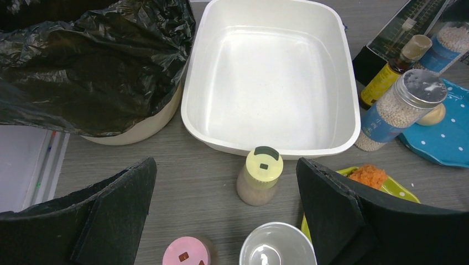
If I nudge the gripper to the left, will it move away from the yellow lid at (264, 161)?
Answer: yes
If the yellow lid at (264, 161) stays put, does the white tub at (269, 96) need a nudge closer to the camera or farther from the camera to meet it?
Answer: closer
What's the sideways direction that gets the gripper in line with the white tub at (269, 96)?
Answer: right
